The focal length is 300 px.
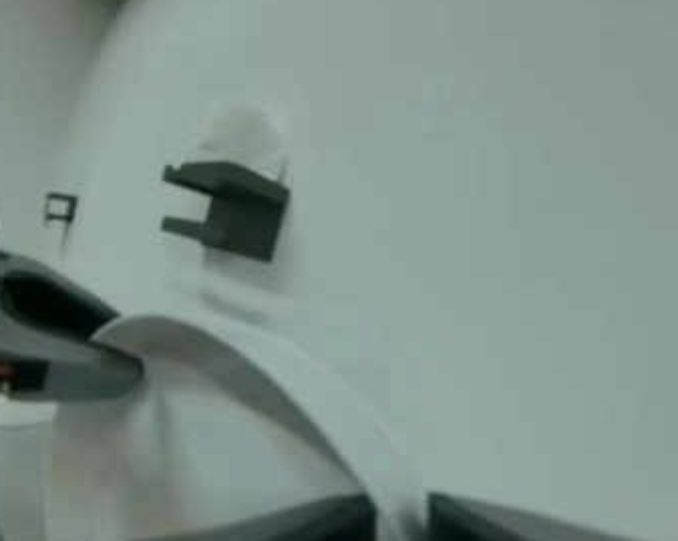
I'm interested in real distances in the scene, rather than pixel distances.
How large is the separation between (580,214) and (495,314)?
4.94 inches

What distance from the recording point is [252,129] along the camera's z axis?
1.323 ft

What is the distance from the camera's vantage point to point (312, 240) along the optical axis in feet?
1.251

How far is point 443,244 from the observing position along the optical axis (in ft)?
0.969

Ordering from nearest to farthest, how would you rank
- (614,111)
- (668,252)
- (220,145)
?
(668,252) < (614,111) < (220,145)

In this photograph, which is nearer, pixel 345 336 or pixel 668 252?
pixel 668 252

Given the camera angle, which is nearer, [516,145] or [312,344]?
[516,145]

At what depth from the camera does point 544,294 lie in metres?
0.237

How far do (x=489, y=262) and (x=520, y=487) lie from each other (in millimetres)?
229

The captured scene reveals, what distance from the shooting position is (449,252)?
29.1cm

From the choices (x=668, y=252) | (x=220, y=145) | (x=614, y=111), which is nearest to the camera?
(x=668, y=252)

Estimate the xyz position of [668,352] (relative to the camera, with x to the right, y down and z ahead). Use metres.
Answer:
(0.288, 0.054, 0.165)

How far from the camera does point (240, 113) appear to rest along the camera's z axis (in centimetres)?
39.6

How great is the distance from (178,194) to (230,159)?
0.802 feet

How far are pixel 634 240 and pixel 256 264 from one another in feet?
1.435

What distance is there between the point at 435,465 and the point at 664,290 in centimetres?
28.6

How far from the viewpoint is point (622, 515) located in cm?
14.7

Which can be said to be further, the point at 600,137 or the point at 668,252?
the point at 600,137

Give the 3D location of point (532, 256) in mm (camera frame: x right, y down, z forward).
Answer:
(175, -20, 248)

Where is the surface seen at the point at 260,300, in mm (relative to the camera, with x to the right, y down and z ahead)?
(-107, 38, 415)

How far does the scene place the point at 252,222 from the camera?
43.0 cm

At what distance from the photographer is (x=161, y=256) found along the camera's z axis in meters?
0.576

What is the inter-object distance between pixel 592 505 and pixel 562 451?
0.071 meters
